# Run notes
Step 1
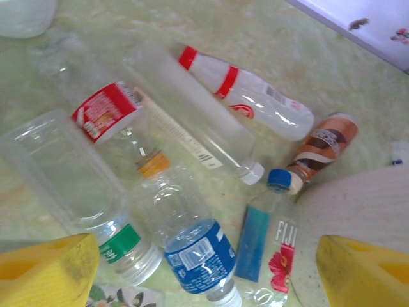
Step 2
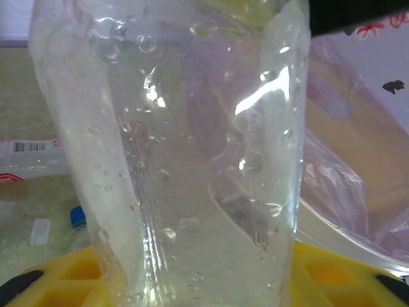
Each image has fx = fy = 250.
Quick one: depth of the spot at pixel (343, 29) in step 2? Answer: 4.1 inches
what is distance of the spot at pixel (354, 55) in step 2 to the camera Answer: 23.2 inches
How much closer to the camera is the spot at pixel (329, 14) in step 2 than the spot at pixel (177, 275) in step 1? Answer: 5.1 inches
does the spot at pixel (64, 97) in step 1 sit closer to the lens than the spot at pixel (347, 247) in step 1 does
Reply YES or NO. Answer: NO
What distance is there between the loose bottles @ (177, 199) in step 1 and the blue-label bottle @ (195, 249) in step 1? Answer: 1.9 inches
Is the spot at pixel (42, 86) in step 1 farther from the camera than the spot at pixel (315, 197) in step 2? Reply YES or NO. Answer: YES
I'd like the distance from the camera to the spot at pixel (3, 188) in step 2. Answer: 12.9 inches
